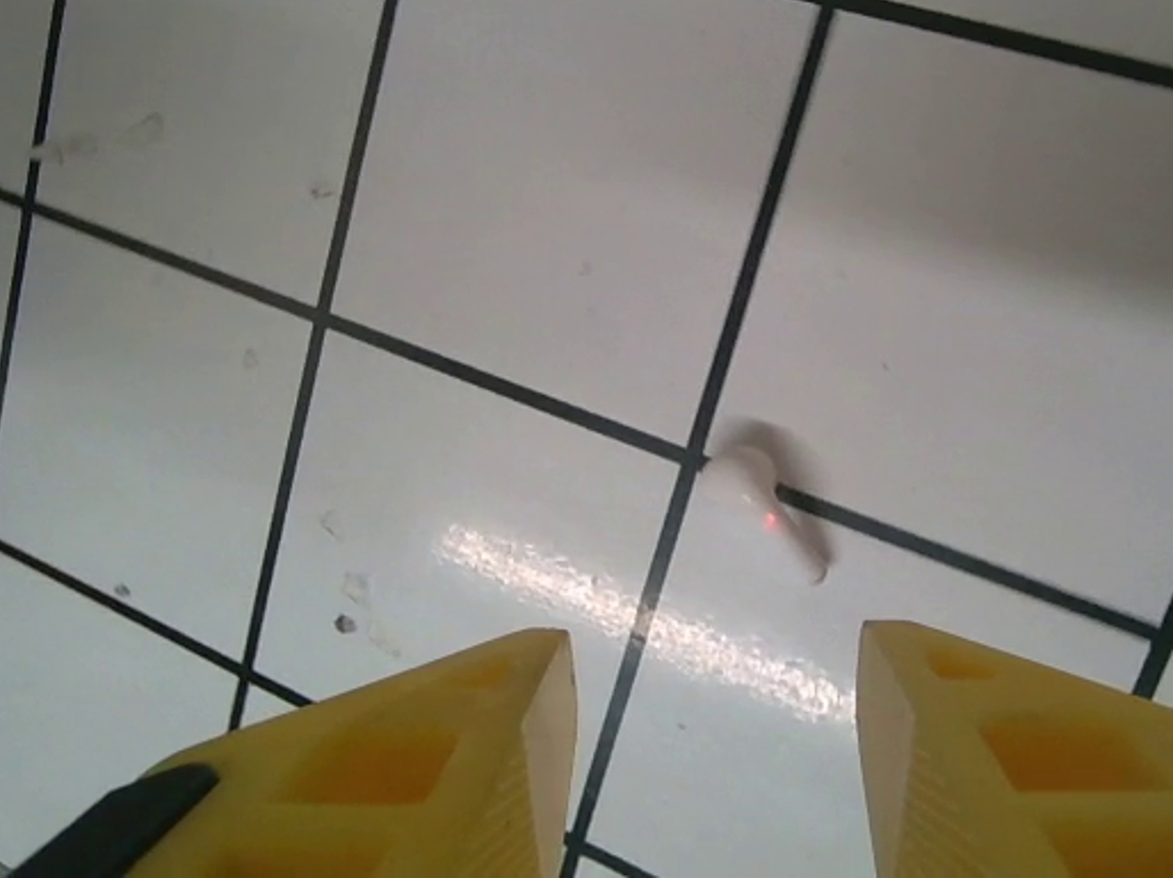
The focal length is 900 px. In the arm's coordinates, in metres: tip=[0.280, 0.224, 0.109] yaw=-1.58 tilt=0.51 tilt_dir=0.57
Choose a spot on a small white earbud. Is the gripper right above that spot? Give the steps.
Small white earbud: pixel (770, 505)
Spot straight below the gripper: (848, 483)
Offset right in the image: about -0.016 m
Offset up in the image: about -0.005 m
Image right, in the arm's axes = (cos(yaw), sin(yaw)) = (cos(-1.58), sin(-1.58)) = (-0.009, -1.000)
Image up, in the arm's axes = (-sin(yaw), cos(yaw)) = (1.000, -0.009)
Move = offset right * image right + offset up * image up = -0.016 * (-0.009, -1.000) + (-0.005) * (1.000, -0.009) = (-0.005, 0.016) m
Target = tip + move = (0.280, 0.224) + (-0.005, 0.016) = (0.275, 0.240) m
Length of the move = sqrt((-0.005)^2 + 0.016^2) = 0.017 m
Lined up (within 0.02 m)? 0.017 < 0.02, so yes
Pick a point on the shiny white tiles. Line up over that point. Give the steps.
Shiny white tiles: pixel (539, 194)
Spot straight below the gripper: (848, 483)
Offset right in the image: about -0.068 m
Offset up in the image: about 0.062 m
Image right, in the arm's axes = (cos(yaw), sin(yaw)) = (cos(-1.58), sin(-1.58)) = (-0.009, -1.000)
Image up, in the arm's axes = (-sin(yaw), cos(yaw)) = (1.000, -0.009)
Move = offset right * image right + offset up * image up = -0.068 * (-0.009, -1.000) + 0.062 * (1.000, -0.009) = (0.063, 0.067) m
Target = tip + move = (0.280, 0.224) + (0.063, 0.067) = (0.343, 0.291) m
Length of the move = sqrt(0.063^2 + 0.067^2) = 0.092 m
Lined up already (within 0.02 m)? 0.092 >= 0.02, so no
